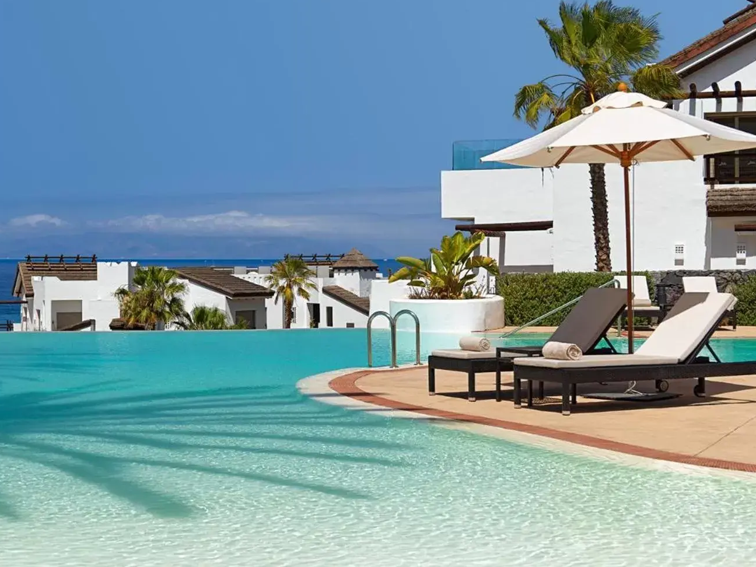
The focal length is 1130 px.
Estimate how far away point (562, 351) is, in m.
10.820
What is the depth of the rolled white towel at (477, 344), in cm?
1241.4
